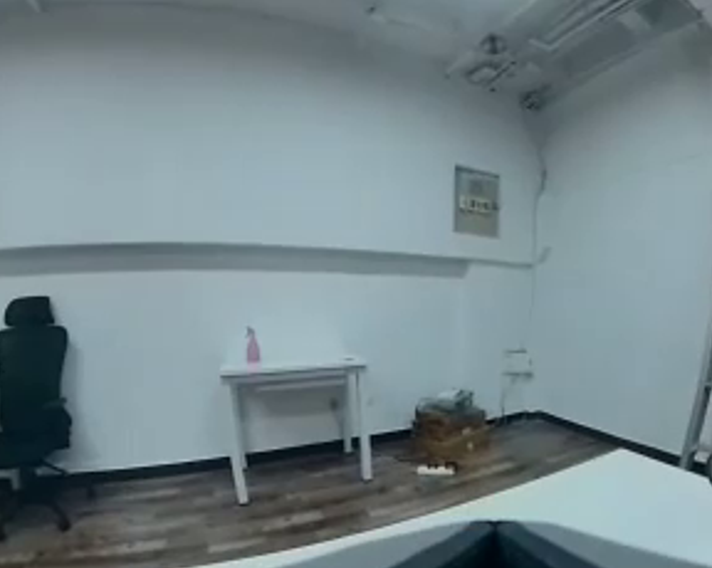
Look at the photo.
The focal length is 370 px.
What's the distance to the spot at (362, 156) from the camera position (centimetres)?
239.1

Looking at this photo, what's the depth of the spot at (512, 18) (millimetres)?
1851

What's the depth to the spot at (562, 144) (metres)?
2.501

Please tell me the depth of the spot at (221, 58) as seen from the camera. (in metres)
2.169

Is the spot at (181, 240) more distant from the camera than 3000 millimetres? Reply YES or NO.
NO.

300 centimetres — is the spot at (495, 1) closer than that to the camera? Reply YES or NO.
YES.

